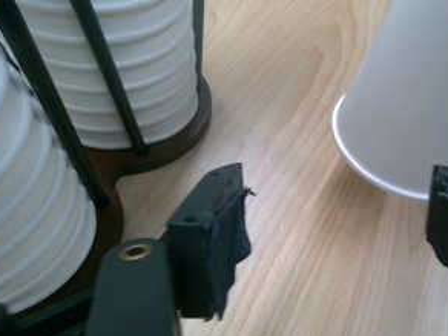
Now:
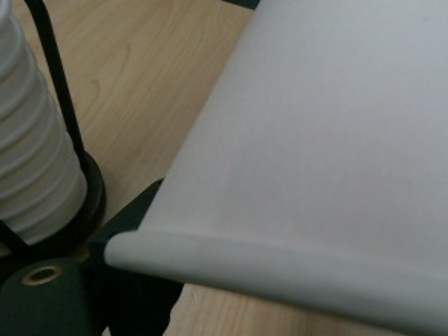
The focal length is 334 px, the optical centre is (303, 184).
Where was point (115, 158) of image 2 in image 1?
[223, 85]
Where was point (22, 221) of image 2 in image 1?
[145, 117]
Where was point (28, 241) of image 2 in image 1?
[145, 139]
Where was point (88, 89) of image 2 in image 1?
[206, 19]
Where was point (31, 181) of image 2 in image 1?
[161, 78]
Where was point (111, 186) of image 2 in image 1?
[216, 109]
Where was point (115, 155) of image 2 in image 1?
[224, 83]
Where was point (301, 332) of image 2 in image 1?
[379, 287]
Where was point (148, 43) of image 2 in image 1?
out of view
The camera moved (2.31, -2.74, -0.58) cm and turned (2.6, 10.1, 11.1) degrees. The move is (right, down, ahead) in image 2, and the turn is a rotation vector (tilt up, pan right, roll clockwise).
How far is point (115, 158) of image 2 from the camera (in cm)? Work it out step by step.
Same point in image 1: (223, 85)
Lens distortion: small
Without the rotation = (223, 85) rotated by (-2.6, -10.1, -11.1) degrees = (141, 119)
Shift in y = 119 − 158 = -39 px
Pixels from centre = 119 − 184 = -65 px
Depth = (focal length × move down − pixels from centre × move ahead) / shift = (334 × (-2.74) − (-65) × (-0.58)) / (-39) = (-915.16 − 37.7) / (-39) = -952.86 / (-39) = 24.4 cm
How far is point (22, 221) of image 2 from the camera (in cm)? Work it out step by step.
Same point in image 1: (145, 117)
Lens distortion: small
Without the rotation = (145, 117) rotated by (-2.6, -10.1, -11.1) degrees = (57, 167)
Shift in y = 167 − 221 = -54 px
Pixels from centre = 167 − 184 = -17 px
Depth = (focal length × move down − pixels from centre × move ahead) / shift = (334 × (-2.74) − (-17) × (-0.58)) / (-54) = (-915.16 − 9.86) / (-54) = -925.02 / (-54) = 17.1 cm
